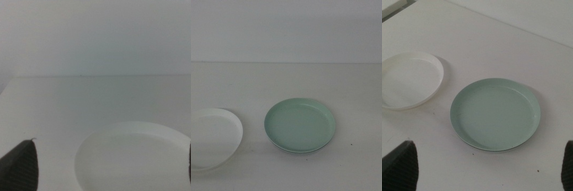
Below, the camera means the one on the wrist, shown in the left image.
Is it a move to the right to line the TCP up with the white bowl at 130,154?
yes
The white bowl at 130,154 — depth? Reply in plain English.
Somewhere near 15.1 inches.
